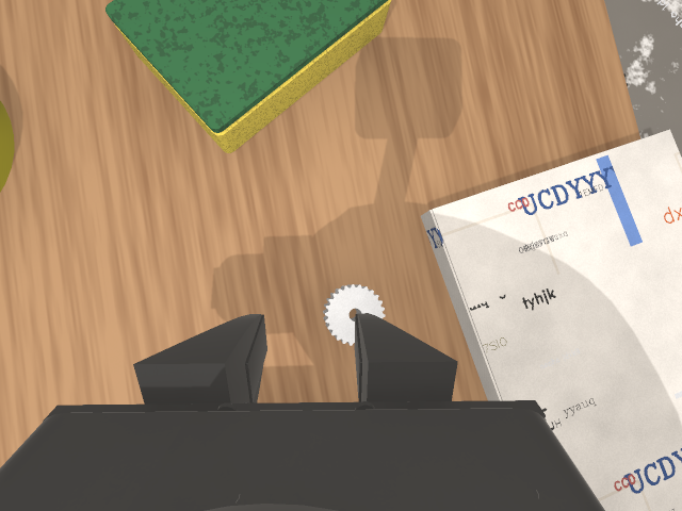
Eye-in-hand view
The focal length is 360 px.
Report the point-to-point distance between the book at column 582, row 310 and the gear at column 343, row 307. Give it in mm. Reply in plain English.
As the crow flies, the book at column 582, row 310 to the gear at column 343, row 307 is 124 mm.
More than 67 mm between the camera and the sponge at column 244, row 53?
Yes
How far back from the lens is the gear at column 343, row 307? Give it in mm. Reply in plain English.
In camera coordinates, the gear at column 343, row 307 has a depth of 169 mm.
So how much further back is the spot at column 538, row 126 than the spot at column 39, row 219, then? Give it in mm. Reply in plain English.
Compared with the spot at column 39, row 219, the spot at column 538, row 126 is farther from the lens by 33 mm.
depth from camera for the spot at column 618, row 104
Give it in mm. Reply in plain English.
The spot at column 618, row 104 sits 216 mm from the camera.
Depth to the book at column 582, row 310, please. Give it in mm. Reply in plain English.
The distance from the camera to the book at column 582, row 310 comes out to 184 mm.
Is the spot at column 272, row 303 in excess of 450 mm from the lens?
No
How far does the spot at column 100, row 25 lie from the point of view of this shot? Give it in mm. Reply in plain English.
Seen from the camera, the spot at column 100, row 25 lies at a depth of 188 mm.
